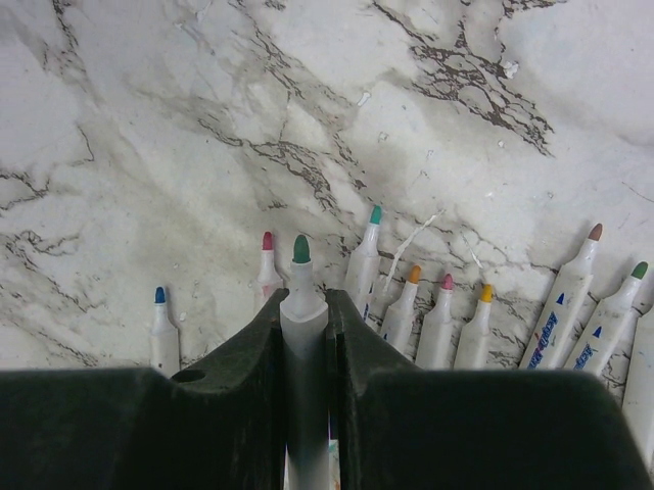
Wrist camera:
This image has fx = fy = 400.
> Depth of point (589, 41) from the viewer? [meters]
Somewhere near 0.156 m.
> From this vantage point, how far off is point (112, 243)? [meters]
0.179 m or so.
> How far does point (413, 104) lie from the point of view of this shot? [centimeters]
16.3 cm from the camera.
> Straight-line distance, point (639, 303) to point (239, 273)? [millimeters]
Close to 173 mm.
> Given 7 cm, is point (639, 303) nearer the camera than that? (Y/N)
N
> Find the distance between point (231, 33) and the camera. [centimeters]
16.3 cm.
